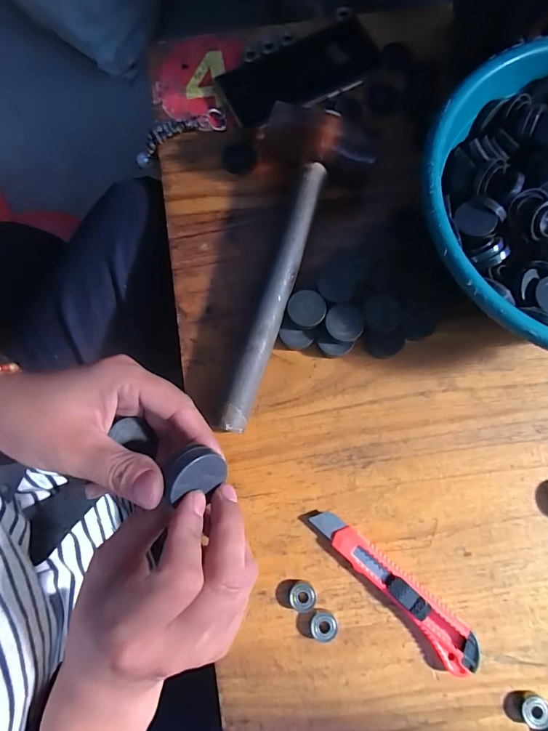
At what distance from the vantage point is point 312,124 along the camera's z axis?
34.8 centimetres

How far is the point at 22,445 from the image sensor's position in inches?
7.97

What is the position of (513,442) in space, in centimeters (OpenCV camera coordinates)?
(20.6, 6.7, 35.0)

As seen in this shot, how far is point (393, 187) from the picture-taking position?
0.395 metres

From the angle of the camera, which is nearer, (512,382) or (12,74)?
(512,382)

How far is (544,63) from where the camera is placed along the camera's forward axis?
0.331 m

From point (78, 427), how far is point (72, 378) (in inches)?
1.04

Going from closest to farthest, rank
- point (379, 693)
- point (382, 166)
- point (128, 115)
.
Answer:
point (379, 693) → point (382, 166) → point (128, 115)

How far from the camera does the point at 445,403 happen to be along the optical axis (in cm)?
35.6

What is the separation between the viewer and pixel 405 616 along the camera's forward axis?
322mm

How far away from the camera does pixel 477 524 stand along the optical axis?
0.338m

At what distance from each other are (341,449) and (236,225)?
0.231m

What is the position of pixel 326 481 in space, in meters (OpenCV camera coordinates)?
(0.045, 0.098, 0.345)

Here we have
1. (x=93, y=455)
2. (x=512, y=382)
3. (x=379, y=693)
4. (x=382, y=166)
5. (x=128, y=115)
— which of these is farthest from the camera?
(x=128, y=115)

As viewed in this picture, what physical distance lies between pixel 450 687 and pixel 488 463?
0.174 meters

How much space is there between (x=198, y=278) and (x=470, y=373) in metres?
0.262

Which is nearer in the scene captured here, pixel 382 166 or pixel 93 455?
pixel 93 455

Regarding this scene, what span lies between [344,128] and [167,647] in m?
0.379

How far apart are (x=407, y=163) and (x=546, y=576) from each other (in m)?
0.387

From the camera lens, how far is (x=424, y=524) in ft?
1.108

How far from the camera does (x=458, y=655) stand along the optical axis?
312 mm

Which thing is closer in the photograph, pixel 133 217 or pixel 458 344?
pixel 458 344

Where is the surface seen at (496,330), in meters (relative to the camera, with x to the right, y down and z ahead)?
(0.202, -0.031, 0.369)
